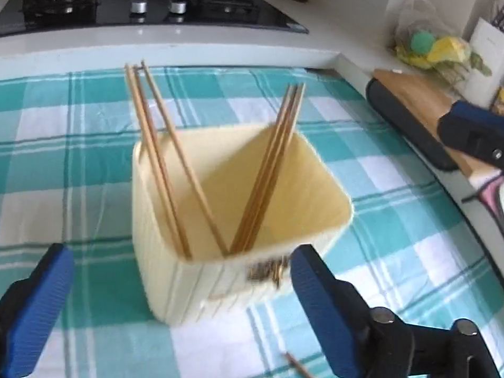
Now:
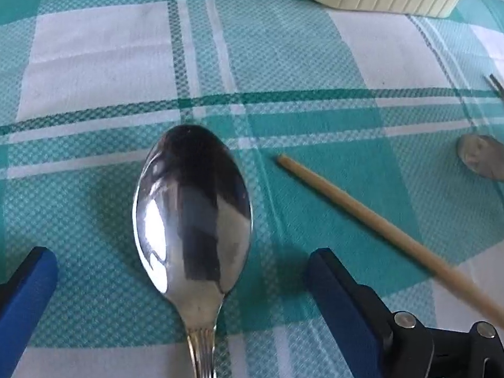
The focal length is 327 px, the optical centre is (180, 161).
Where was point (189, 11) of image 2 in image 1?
[76, 340]
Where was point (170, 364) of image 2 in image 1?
out of view
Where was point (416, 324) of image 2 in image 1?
on the gripper
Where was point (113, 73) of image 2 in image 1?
out of view
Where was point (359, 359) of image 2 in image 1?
on the gripper
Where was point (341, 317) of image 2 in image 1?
on the gripper
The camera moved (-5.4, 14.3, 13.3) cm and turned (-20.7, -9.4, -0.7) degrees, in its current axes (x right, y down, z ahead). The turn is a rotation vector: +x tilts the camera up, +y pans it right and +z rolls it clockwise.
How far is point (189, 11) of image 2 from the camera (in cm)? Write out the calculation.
Match in image 1: (76, 340)
Lens distortion: too large to triangulate
Depth by eye: about 17.0 cm
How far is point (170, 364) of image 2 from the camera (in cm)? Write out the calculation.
Match in image 1: out of view, so can't triangulate
Depth by eye: about 9.7 cm
